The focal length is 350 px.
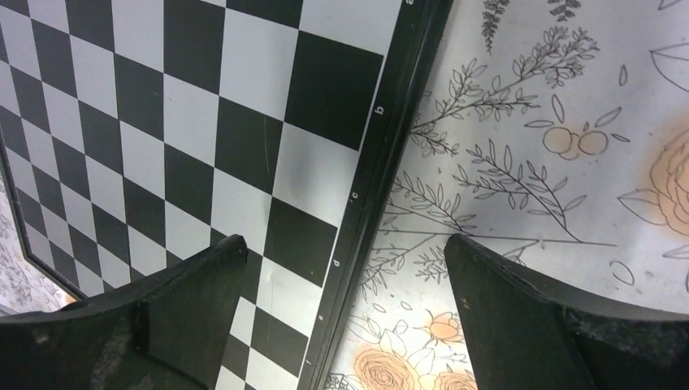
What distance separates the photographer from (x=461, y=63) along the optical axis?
0.419ft

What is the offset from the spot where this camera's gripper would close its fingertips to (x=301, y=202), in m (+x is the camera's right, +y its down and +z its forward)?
(-0.023, -0.016, 0.031)

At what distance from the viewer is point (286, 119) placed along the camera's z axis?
0.549ft

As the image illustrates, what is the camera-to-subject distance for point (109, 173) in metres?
0.25

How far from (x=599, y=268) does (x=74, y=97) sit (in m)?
0.32

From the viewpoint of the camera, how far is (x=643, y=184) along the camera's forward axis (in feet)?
0.38

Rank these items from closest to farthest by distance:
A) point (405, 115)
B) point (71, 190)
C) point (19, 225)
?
point (405, 115)
point (71, 190)
point (19, 225)

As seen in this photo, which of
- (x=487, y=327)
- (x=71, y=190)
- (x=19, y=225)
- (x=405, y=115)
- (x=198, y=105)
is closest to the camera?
(x=487, y=327)

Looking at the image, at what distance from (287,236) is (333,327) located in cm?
6.0

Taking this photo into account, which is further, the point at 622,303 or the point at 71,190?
the point at 71,190

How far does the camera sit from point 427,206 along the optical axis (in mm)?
153

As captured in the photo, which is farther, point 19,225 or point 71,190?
point 19,225

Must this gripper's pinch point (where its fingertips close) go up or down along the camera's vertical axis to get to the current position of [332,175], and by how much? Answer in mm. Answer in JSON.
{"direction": "up", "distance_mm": 29}

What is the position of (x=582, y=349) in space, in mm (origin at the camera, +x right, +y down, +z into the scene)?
(42, 27, 63)

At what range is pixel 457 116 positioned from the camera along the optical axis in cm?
13.5

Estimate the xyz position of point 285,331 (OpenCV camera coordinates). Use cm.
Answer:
(-3.9, 8.2, 21.7)

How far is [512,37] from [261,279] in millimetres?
176

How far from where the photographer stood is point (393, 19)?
132mm

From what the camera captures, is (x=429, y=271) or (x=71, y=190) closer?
(x=429, y=271)

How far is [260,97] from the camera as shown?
16.9 centimetres

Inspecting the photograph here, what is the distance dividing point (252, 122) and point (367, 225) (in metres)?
0.08

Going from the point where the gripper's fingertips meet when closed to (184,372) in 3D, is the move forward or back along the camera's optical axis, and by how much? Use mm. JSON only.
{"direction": "back", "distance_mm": 55}

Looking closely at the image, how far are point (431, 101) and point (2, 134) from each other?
37.4 centimetres

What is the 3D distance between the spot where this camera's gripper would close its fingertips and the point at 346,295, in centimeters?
5.1

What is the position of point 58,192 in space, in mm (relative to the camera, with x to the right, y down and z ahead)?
(-242, -6, 290)

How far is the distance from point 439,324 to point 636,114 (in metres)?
0.12

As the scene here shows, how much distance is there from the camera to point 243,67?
0.17 m
